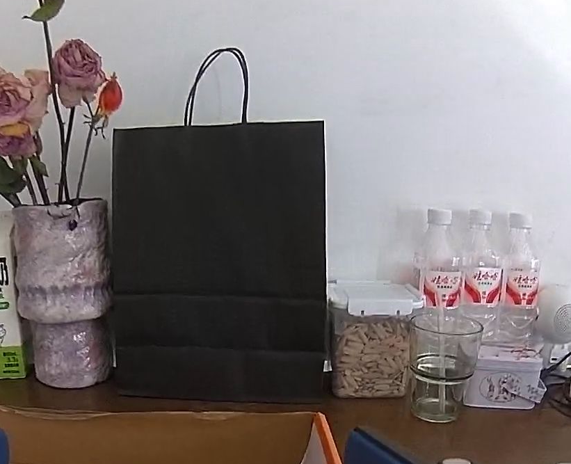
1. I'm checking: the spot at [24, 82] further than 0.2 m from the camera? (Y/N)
Y.
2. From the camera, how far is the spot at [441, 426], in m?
0.540 m.
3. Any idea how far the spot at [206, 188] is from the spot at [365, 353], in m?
0.270 m.
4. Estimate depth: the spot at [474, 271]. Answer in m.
0.660 m.
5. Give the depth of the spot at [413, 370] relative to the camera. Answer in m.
0.572 m.
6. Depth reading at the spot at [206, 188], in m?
0.598 m.
